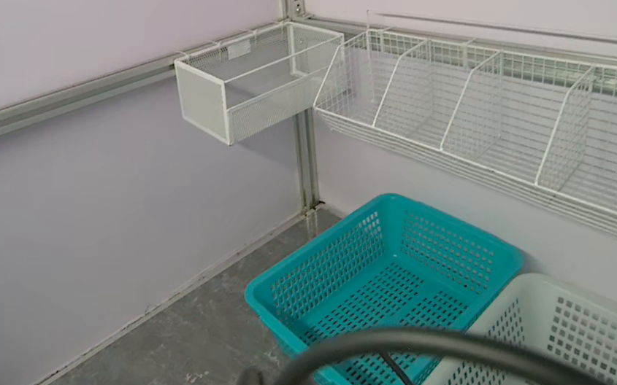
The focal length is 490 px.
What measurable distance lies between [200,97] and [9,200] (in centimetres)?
31.1

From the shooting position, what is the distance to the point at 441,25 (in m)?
0.732

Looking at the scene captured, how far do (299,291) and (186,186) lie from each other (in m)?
0.276

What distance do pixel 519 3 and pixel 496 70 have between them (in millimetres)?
90

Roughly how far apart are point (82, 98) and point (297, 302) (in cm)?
44.7

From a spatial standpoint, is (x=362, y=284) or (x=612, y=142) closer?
(x=612, y=142)

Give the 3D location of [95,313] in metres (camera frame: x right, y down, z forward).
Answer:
(-0.367, 0.188, 0.850)

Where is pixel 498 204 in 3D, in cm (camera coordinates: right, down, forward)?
(29.4, 1.1, 80.9)

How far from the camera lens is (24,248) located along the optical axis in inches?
28.67

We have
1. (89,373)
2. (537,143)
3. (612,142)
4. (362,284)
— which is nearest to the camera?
(612,142)

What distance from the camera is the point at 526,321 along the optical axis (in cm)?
73.8

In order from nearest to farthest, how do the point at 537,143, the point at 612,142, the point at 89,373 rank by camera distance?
1. the point at 612,142
2. the point at 537,143
3. the point at 89,373

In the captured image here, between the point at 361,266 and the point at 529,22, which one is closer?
the point at 529,22

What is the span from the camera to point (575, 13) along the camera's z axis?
23.60 inches

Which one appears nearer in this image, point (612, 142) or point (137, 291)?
point (612, 142)

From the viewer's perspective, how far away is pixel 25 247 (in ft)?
2.393

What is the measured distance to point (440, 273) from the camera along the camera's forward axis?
2.900ft

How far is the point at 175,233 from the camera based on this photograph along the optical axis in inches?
36.16

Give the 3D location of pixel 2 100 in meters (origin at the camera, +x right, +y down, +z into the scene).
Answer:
(-0.428, -0.121, 0.643)

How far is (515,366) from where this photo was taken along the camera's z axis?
0.072 meters

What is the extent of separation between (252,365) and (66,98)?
463 mm

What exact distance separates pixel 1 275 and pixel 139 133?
11.10 inches

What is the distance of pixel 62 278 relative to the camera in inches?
31.05
